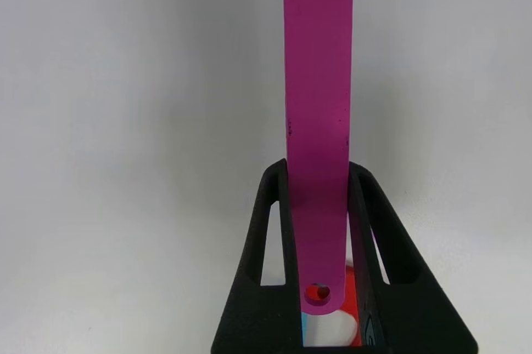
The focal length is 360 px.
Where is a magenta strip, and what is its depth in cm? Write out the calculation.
Pixel: (317, 103)
Endpoints: (287, 153), (348, 153)
Span in the image = 348 - 287 = 61 px
Real span ≈ 1.9 cm
Depth = focal length · real span / span in the image = 360 · 1.9 / 61 = 11.2 cm
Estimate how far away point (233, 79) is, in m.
0.15
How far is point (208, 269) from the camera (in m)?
0.17
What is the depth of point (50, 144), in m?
0.15
